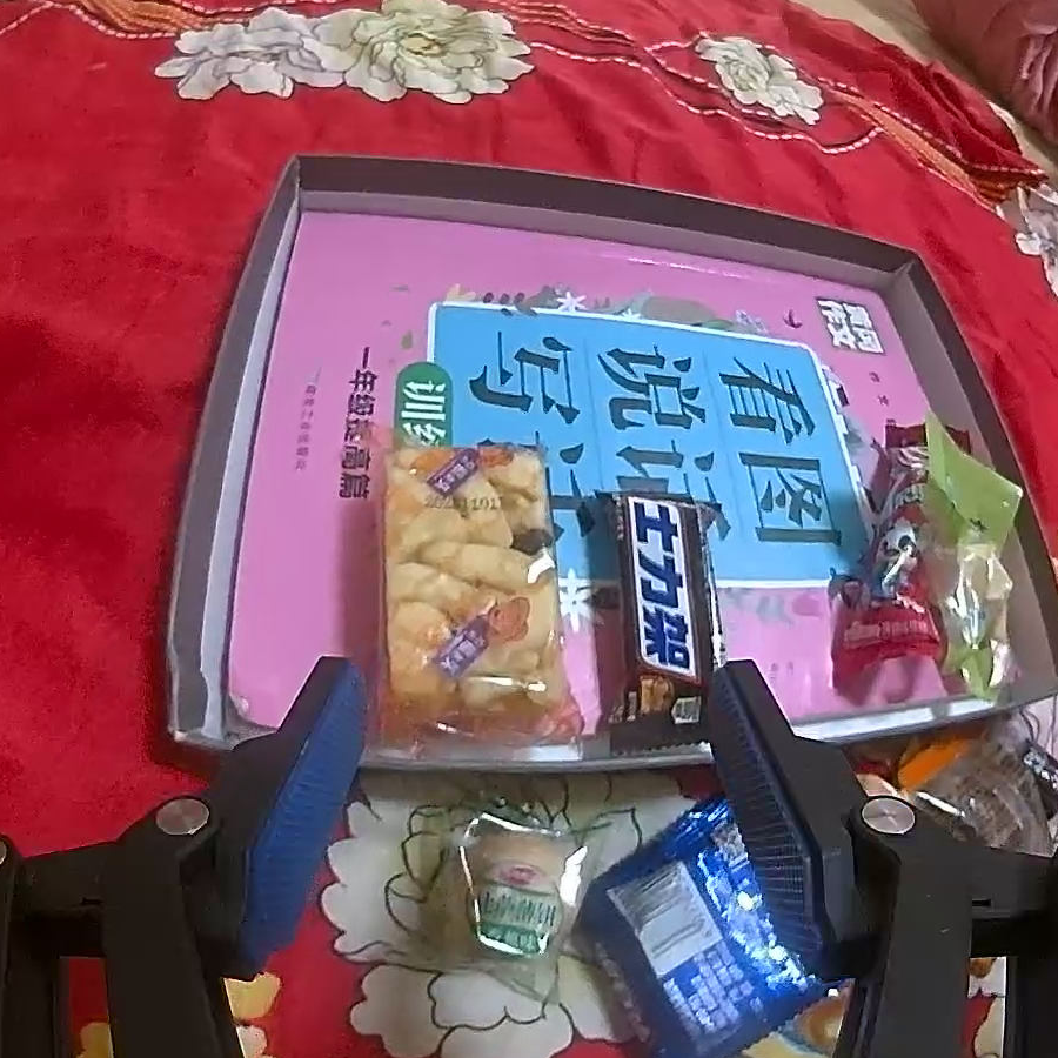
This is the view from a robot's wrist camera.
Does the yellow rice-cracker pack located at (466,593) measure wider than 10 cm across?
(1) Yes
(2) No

(2) No

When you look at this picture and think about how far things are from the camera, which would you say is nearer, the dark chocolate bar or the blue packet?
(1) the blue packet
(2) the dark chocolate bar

(1) the blue packet

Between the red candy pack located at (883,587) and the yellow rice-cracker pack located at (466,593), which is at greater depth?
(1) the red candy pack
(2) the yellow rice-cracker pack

(1) the red candy pack

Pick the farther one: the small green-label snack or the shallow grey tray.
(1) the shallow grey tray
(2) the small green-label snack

(1) the shallow grey tray

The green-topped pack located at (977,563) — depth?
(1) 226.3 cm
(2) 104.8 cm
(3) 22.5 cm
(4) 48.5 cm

(3) 22.5 cm

